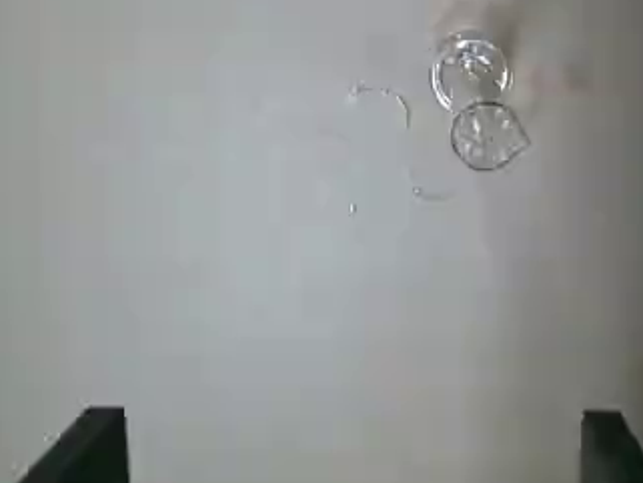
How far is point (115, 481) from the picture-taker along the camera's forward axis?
5.96 inches

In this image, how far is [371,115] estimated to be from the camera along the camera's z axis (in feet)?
1.86

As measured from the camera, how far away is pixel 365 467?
0.66 m

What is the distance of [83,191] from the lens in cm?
61.9

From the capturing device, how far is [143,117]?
593mm

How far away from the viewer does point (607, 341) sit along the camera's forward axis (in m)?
0.59

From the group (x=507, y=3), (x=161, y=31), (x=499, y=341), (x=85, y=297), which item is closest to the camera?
(x=507, y=3)

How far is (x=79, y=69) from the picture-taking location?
0.59 m

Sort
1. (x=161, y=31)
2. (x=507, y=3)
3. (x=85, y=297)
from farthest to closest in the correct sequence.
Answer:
(x=85, y=297) > (x=161, y=31) > (x=507, y=3)

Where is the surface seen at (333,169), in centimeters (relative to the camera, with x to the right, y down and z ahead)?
(1.0, -5.5, 58.4)

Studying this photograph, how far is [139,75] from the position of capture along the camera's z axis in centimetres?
58.3

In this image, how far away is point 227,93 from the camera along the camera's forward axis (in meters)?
0.58

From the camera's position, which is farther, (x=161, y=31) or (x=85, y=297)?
(x=85, y=297)

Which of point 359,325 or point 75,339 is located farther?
point 75,339

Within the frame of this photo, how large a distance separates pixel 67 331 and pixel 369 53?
13.17 inches

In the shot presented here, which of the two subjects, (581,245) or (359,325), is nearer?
(581,245)

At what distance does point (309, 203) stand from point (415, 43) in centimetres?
14.5

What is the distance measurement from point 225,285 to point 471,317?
19.4cm

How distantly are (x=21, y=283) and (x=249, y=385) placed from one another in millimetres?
200

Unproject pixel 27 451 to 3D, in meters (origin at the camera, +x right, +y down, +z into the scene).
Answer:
(-0.247, 0.177, 0.703)

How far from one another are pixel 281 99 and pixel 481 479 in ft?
1.15

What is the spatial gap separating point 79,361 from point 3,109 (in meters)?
0.21

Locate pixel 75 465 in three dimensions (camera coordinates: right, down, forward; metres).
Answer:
(-0.038, 0.035, 0.130)
